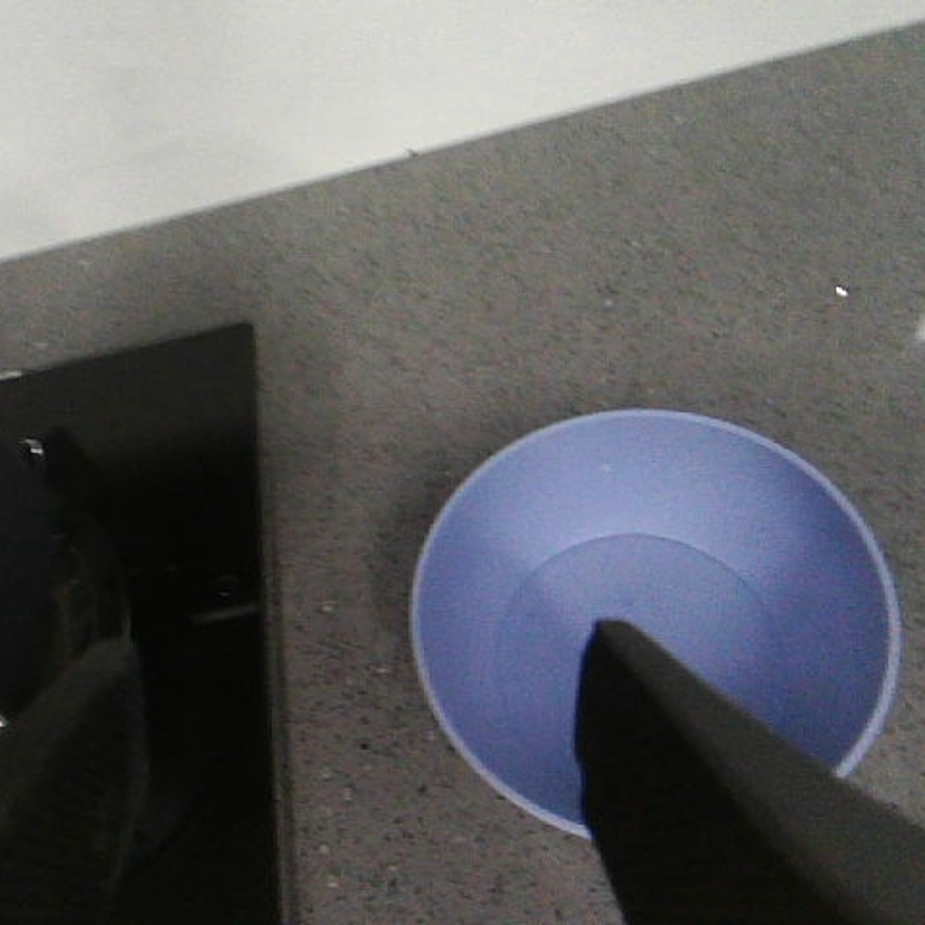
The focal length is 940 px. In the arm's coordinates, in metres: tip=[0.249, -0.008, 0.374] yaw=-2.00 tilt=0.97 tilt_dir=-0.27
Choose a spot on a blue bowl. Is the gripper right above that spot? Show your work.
Blue bowl: at (671, 521)
Spot straight below the gripper: below the picture
Gap right in the picture ≈ 0.068 m
Gap up in the picture ≈ 0.138 m
Picture right, in the arm's axes = (cos(yaw), sin(yaw)) = (cos(-2.00), sin(-2.00)) = (-0.416, -0.909)
Picture up, in the arm's axes = (-sin(yaw), cos(yaw)) = (0.909, -0.416)
Move = gap right * picture right + gap up * picture up = 0.068 * (-0.416, -0.909) + 0.138 * (0.909, -0.416) = (0.097, -0.119) m
Target = tip + move = (0.249, -0.008) + (0.097, -0.119) = (0.346, -0.127) m
Distance to move = sqrt(0.097^2 + (-0.119)^2) = 0.154 m
Lined up (within 0.02 m)? 0.154 >= 0.02, so no
